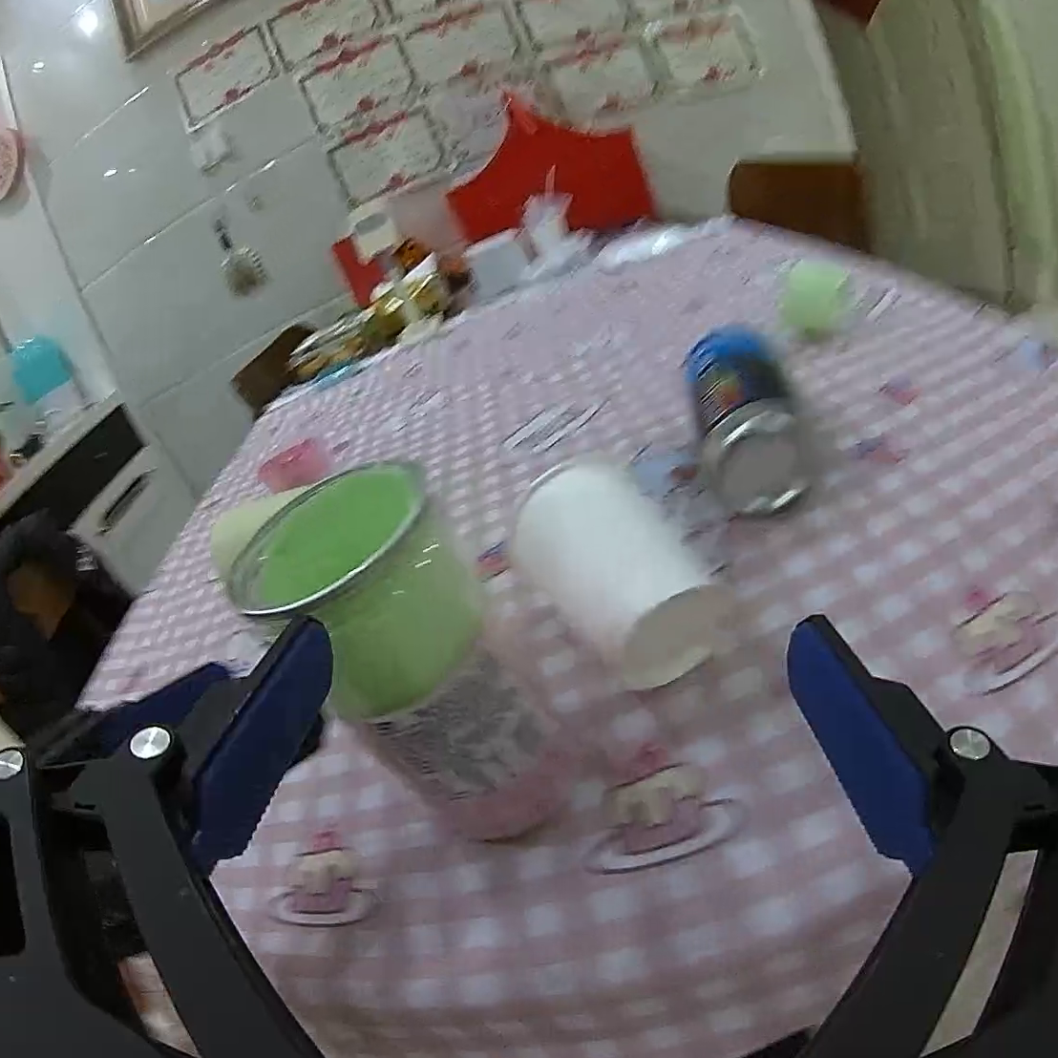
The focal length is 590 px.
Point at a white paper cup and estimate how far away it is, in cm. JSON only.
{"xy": [589, 540], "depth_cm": 23.4}
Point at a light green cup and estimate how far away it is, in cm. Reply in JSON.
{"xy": [361, 592], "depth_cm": 13.2}
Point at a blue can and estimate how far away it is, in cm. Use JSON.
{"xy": [753, 462], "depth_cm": 27.1}
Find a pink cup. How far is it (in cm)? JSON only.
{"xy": [308, 462], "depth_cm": 43.9}
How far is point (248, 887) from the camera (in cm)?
18.8
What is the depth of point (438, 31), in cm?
109.2
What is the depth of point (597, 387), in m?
0.51
